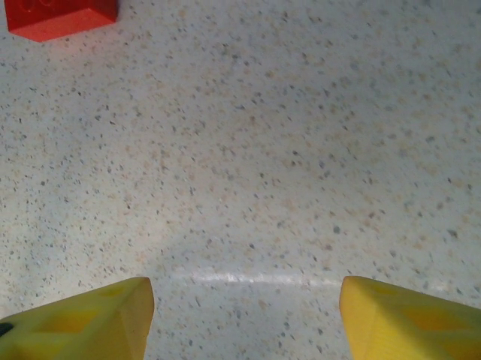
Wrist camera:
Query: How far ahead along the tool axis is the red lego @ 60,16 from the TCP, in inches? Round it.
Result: 5
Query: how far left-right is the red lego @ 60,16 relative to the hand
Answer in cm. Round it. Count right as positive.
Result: -10
